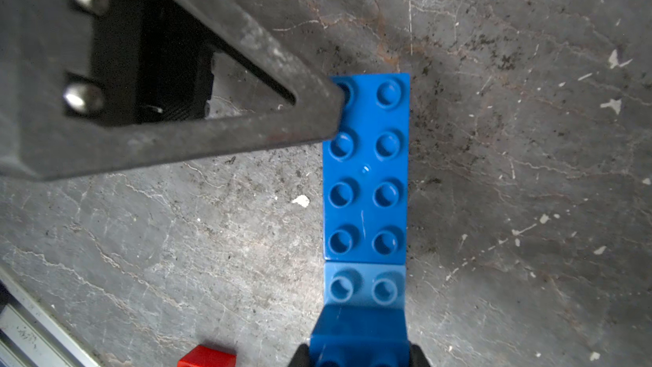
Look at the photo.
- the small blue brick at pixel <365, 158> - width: 1.2 inches.
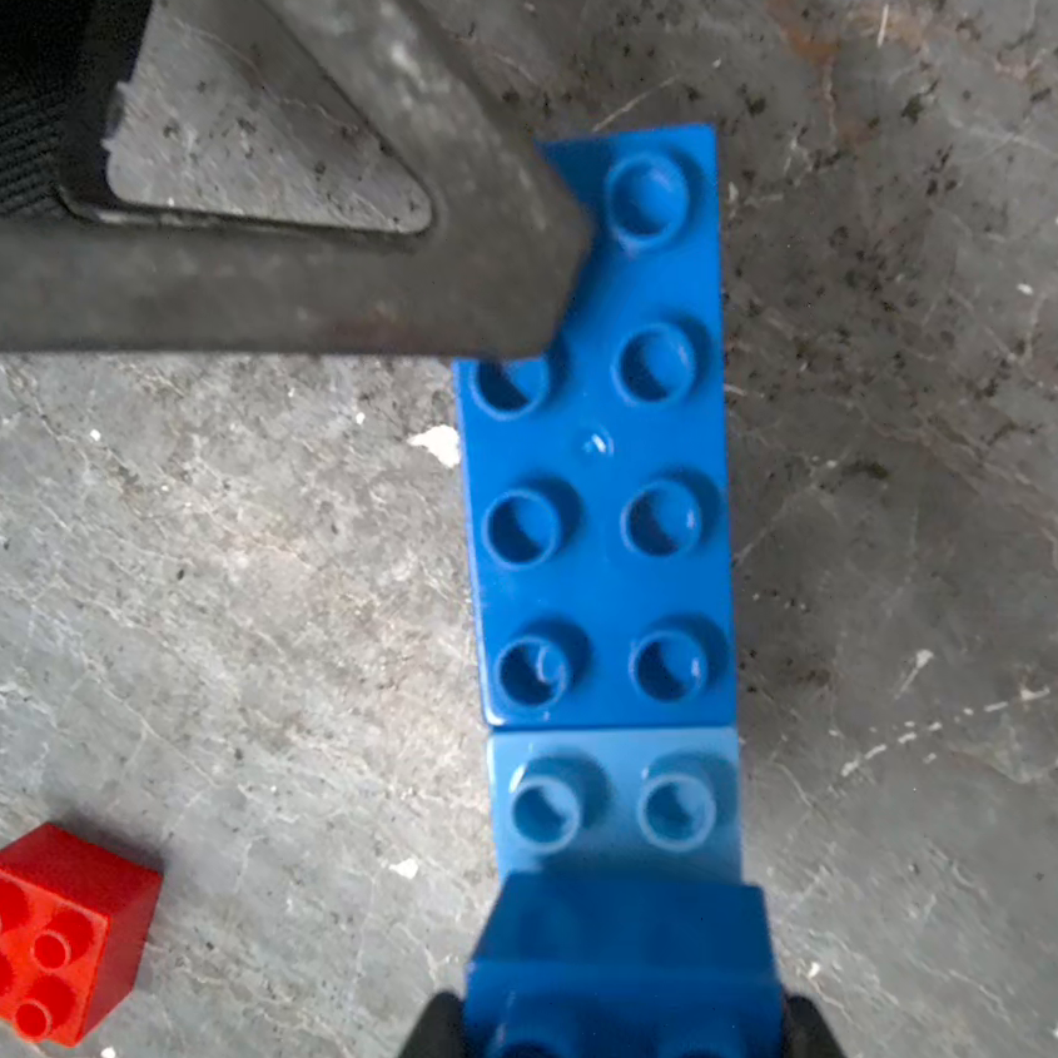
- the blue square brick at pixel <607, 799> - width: 0.6 inches.
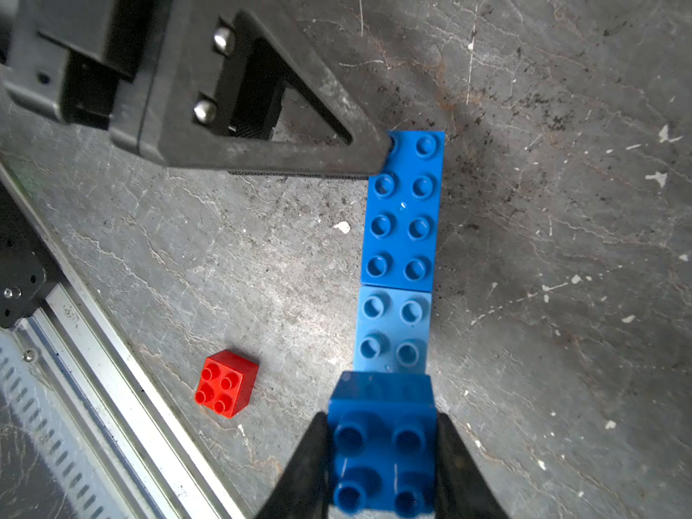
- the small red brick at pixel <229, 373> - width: 1.4 inches.
